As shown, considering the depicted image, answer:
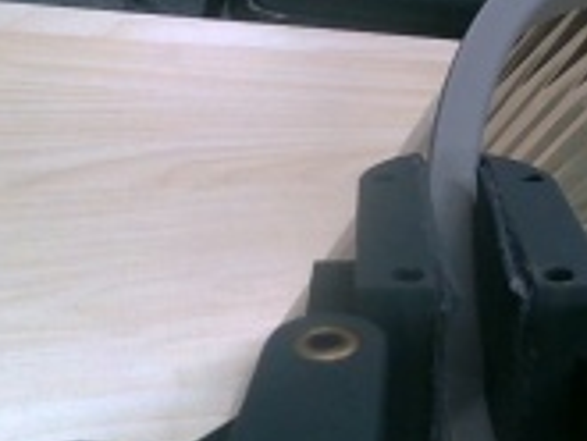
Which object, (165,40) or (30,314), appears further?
(165,40)

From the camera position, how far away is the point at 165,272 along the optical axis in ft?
1.282

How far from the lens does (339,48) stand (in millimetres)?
502

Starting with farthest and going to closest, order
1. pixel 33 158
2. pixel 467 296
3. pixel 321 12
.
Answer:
pixel 321 12
pixel 33 158
pixel 467 296

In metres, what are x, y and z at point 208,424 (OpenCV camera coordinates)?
(-0.038, 0.093, 0.365)

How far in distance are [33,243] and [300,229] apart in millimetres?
135

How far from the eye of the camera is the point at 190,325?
383 millimetres

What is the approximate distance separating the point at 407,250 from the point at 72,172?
0.336 meters

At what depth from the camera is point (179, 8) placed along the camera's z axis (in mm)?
1277

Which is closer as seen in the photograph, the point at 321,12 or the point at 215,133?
the point at 215,133

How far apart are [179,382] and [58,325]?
0.060 m

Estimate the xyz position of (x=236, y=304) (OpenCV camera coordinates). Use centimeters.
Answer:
(-2.7, 4.1, 39.6)

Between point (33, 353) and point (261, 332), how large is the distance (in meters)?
0.105

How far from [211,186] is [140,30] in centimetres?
10.7

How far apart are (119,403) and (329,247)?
0.136 m

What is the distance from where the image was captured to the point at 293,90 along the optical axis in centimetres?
47.1

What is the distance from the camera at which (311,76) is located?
19.02 inches

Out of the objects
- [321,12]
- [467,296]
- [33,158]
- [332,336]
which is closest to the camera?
[332,336]

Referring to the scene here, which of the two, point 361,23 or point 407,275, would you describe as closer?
point 407,275

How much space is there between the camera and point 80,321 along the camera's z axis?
1.203 ft

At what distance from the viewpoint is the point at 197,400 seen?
0.368 metres

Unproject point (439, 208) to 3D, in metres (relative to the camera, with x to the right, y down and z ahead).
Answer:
(0.021, -0.002, 0.109)

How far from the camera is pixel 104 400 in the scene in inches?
13.97
